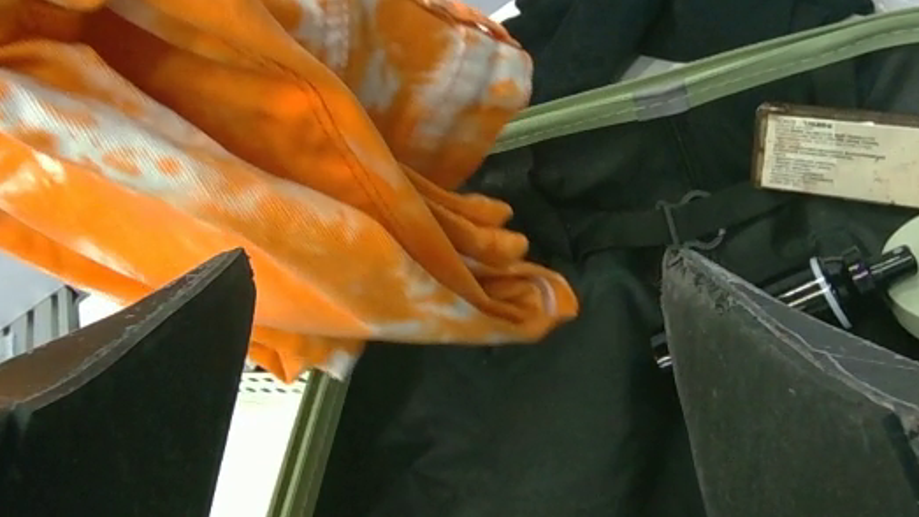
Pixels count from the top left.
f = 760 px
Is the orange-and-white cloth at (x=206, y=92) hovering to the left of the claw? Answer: Yes.
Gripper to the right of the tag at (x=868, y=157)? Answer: No.
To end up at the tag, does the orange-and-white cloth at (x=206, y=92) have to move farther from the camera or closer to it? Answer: farther
